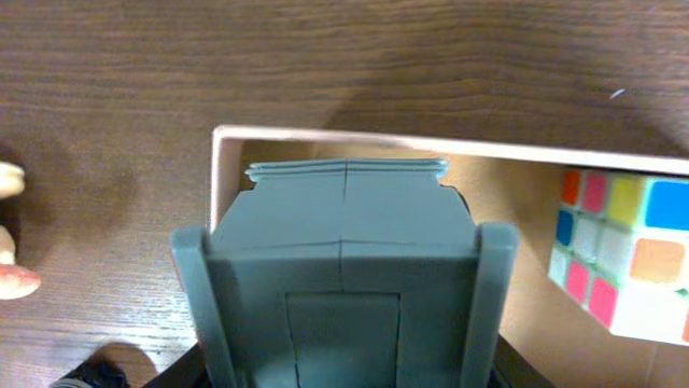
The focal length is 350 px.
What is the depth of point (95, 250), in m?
0.23
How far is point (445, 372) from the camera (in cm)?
6.9
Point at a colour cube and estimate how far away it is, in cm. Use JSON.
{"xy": [620, 249], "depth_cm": 12.5}
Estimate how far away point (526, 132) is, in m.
0.17
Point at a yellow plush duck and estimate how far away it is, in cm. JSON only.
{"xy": [19, 281], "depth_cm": 18.4}
